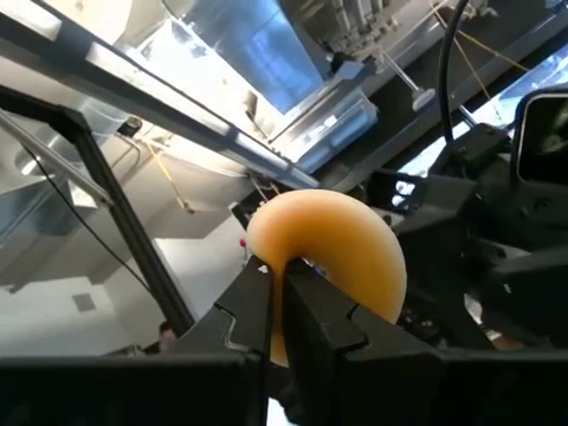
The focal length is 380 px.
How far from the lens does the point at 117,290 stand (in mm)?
4043

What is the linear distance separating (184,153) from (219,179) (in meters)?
0.781

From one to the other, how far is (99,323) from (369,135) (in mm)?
3873

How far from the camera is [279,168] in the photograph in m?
3.529

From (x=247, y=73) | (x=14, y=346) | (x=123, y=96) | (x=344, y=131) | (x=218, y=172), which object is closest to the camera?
(x=123, y=96)

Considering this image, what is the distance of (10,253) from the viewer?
2945 mm

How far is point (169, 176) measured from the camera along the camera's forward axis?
3770 millimetres

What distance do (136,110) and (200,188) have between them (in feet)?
8.020

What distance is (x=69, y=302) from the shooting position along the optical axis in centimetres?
363.0

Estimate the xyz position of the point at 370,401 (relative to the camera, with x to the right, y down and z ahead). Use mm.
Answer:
(12, 26, 53)

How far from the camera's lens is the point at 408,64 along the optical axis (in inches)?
191.51

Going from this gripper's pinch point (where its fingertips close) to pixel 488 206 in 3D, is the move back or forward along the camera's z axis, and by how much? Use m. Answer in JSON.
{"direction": "forward", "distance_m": 0.087}

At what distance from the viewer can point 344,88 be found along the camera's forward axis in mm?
4048

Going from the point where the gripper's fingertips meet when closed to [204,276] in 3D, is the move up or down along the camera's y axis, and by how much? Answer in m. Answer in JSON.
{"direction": "down", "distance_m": 0.760}

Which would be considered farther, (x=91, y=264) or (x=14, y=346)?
(x=91, y=264)

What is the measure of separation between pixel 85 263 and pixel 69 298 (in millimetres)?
384

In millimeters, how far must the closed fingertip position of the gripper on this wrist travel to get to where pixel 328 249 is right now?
16

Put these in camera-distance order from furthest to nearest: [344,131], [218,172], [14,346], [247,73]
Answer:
[344,131], [218,172], [14,346], [247,73]

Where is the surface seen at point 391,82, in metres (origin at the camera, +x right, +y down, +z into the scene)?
(1.332, -1.645, 4.974)

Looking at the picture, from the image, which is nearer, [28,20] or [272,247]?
[272,247]

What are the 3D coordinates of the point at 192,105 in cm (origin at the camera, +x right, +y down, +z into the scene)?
(-52.0, -60.6, 213.3)

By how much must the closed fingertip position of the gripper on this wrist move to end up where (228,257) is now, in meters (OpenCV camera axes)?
(-0.749, 0.577, 5.038)

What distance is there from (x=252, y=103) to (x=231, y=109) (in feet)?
0.985

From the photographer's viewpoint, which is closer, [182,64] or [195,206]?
[182,64]

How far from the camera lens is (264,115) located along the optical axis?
3.911 m

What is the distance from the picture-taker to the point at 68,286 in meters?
3.704

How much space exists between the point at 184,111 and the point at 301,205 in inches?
82.70
